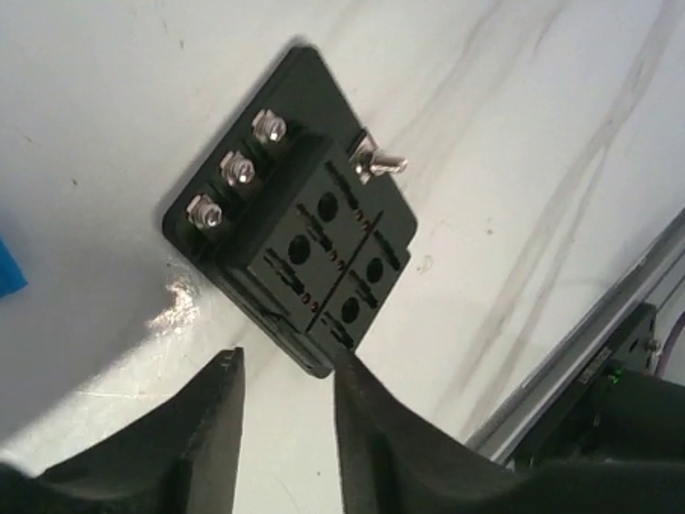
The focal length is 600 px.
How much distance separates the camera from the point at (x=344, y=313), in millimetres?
184 mm
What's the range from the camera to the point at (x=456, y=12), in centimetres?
22.8 cm
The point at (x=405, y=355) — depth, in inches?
9.7 in
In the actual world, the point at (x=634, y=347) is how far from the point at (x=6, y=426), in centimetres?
43.6 cm
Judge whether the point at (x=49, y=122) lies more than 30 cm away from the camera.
Nope
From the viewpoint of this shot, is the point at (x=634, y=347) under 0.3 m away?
Nope
